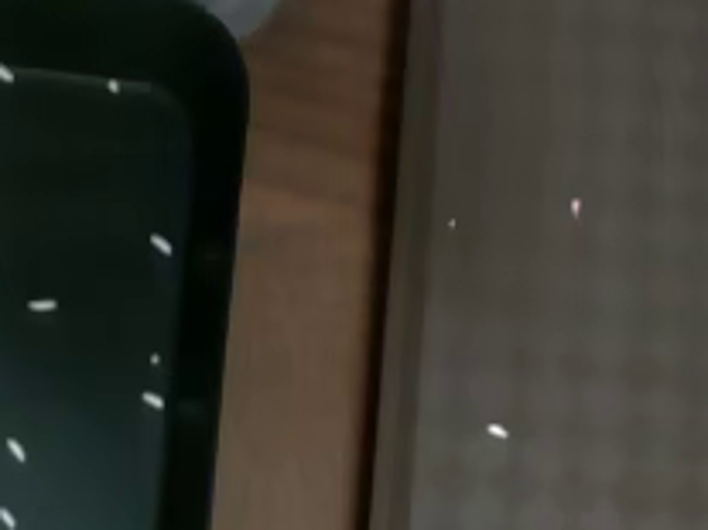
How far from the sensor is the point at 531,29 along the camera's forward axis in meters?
0.351

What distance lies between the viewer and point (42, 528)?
0.933 feet

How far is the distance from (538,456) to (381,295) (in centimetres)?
6.3

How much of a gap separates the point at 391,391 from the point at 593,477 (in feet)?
0.207

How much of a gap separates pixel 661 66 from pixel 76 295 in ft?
0.632

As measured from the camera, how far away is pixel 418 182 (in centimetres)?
32.9

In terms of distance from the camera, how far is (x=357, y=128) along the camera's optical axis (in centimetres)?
33.3

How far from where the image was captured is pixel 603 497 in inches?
12.74

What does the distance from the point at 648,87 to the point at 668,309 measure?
6.9 cm

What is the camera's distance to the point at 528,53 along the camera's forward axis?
34.9cm

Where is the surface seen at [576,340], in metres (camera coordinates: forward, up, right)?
(0.332, -0.022, 0.063)

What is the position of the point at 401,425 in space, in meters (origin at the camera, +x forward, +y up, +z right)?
(0.313, -0.045, 0.012)

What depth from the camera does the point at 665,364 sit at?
33.7 centimetres

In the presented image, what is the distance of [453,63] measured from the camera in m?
0.342

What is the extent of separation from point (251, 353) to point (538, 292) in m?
0.086

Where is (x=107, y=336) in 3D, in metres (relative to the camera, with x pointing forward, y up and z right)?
(0.299, -0.020, -0.068)

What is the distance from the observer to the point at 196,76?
305 mm
